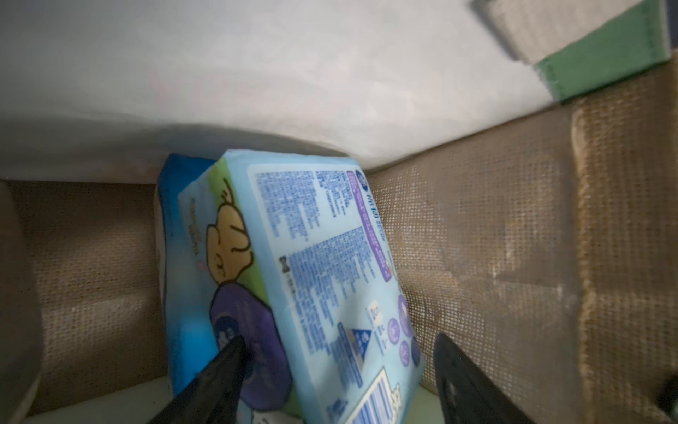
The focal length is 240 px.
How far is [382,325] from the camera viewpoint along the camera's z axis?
0.119 m

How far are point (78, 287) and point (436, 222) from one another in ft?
0.762

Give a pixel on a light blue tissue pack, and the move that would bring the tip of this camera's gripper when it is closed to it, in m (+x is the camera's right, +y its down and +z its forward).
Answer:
(331,257), offset (-0.003, -0.032, 0.009)

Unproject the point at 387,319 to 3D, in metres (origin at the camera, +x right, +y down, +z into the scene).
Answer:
(0.025, 0.052, 0.122)

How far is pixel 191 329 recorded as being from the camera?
0.116 metres

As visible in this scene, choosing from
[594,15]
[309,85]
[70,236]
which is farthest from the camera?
[70,236]

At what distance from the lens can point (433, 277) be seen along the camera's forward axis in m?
0.174

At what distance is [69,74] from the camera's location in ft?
0.228

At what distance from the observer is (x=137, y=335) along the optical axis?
0.156 meters

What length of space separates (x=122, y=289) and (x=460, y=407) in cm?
19.9

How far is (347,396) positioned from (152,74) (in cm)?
12.4

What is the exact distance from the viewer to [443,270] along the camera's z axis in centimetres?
16.8

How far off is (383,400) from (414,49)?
0.426ft

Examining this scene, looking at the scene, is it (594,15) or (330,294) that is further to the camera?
(330,294)

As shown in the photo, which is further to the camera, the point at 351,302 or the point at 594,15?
the point at 351,302

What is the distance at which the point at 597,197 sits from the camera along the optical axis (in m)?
0.099

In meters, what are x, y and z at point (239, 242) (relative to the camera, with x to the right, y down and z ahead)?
(-0.036, 0.010, 0.085)

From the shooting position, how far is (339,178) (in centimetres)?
11.8
